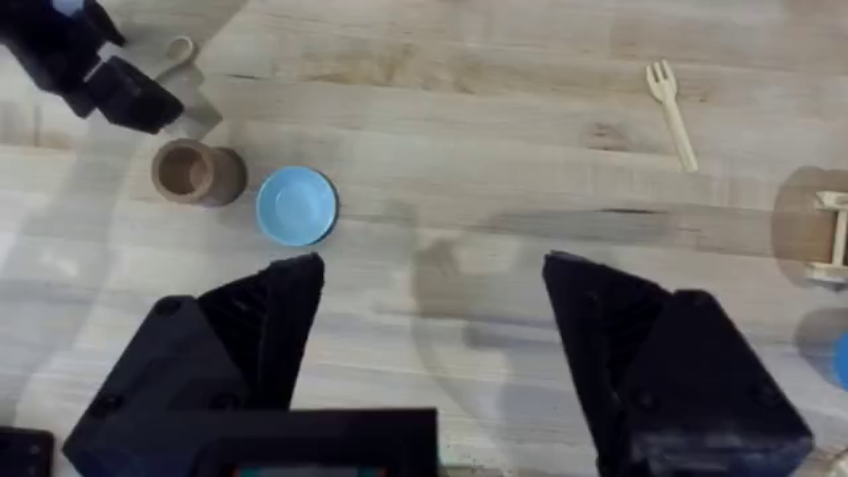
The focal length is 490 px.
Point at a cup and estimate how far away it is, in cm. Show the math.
Position in the image: (198, 172)
Endpoints: (193, 204), (205, 143)
Apparent span = sqrt((205 - 193)^2 + (204 - 143)^2) = 62 px
Actual span: about 5.6 cm
Distance = focal length * actual span / apparent span = 490 * 5.6 / 62 = 44.3 cm
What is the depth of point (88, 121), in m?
0.49
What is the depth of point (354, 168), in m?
0.48
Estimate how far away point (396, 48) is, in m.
0.49
